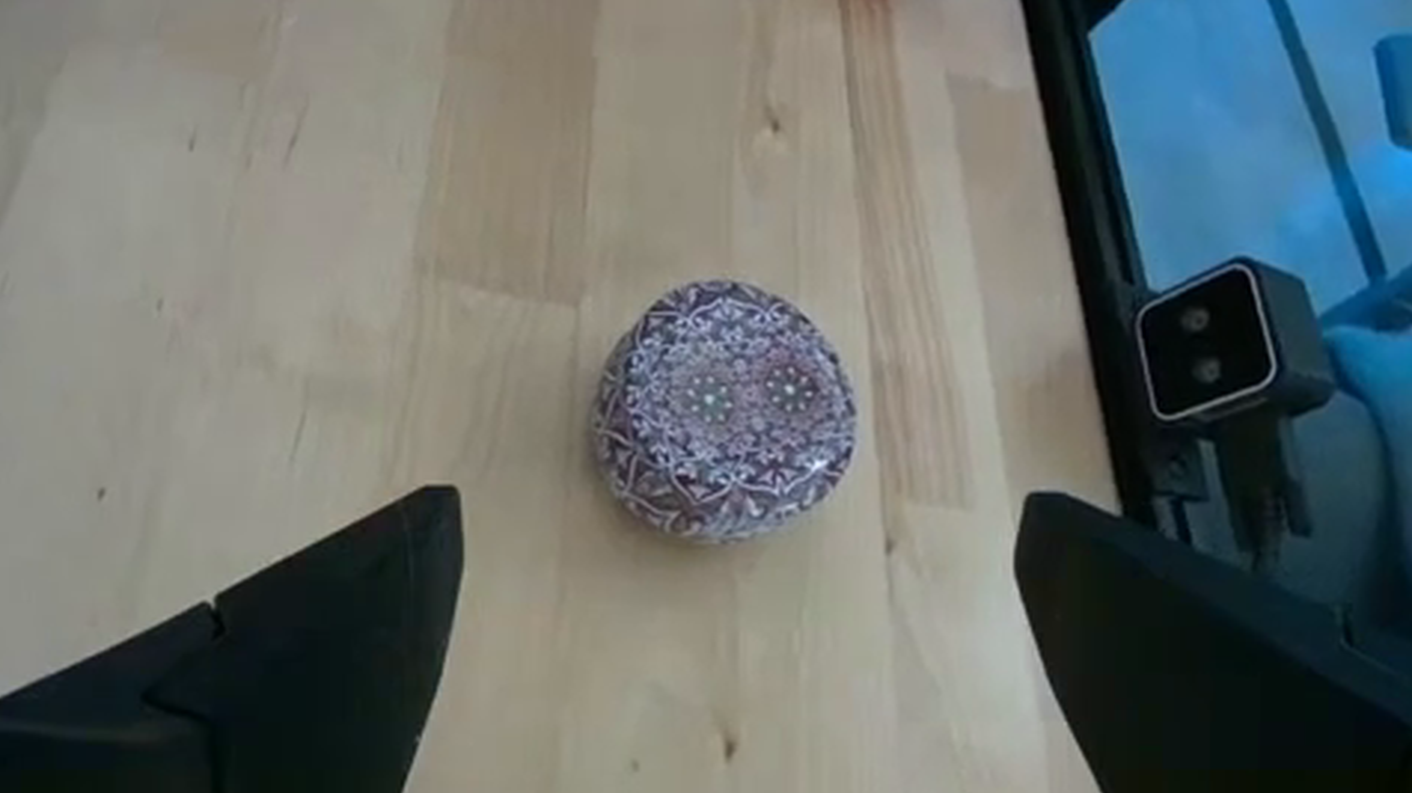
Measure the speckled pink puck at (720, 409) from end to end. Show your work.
Actual span ≈ 6.6 cm
Endpoints: (597, 459), (837, 363)
Apparent span = sqrt((837 - 597)^2 + (459 - 363)^2) = 258 px
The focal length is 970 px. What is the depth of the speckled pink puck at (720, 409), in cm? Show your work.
Distance = focal length * actual span / apparent span = 970 * 6.6 / 258 = 24.8 cm
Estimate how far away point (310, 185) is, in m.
0.261
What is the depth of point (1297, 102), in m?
2.136
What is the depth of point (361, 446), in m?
0.236
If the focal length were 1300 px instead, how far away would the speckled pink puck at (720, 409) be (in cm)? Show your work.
Distance = focal length * actual span / apparent span = 1300 * 6.6 / 258 = 33.3 cm
